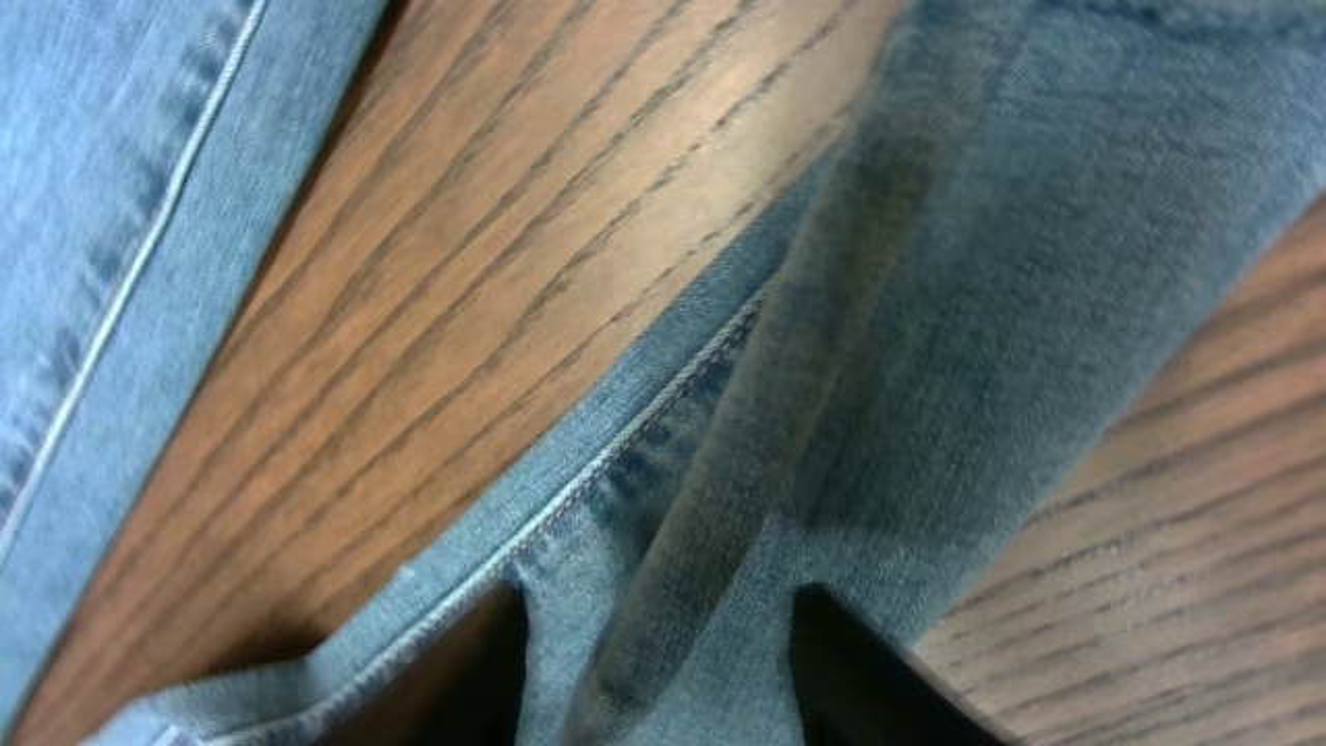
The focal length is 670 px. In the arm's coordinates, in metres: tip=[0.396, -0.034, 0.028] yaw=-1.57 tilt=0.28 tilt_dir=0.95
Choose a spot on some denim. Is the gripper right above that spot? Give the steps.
Denim: at (825, 436)
Going straight down, the gripper lands at: (695, 519)
Gap right in the image ≈ 0.022 m
Gap up in the image ≈ 0.018 m
Image right, in the arm's axes = (cos(yaw), sin(yaw)) = (cos(-1.57), sin(-1.57)) = (0.001, -1.000)
Image up, in the arm's axes = (-sin(yaw), cos(yaw)) = (1.000, 0.001)
Move = gap right * image right + gap up * image up = 0.022 * (0.001, -1.000) + 0.018 * (1.000, 0.001) = (0.018, -0.022) m
Goal = tip + move = (0.396, -0.034) + (0.018, -0.022) = (0.414, -0.056) m
Distance to move = sqrt(0.018^2 + (-0.022)^2) = 0.028 m
Lined up (within 0.02 m)? 0.028 >= 0.02, so no
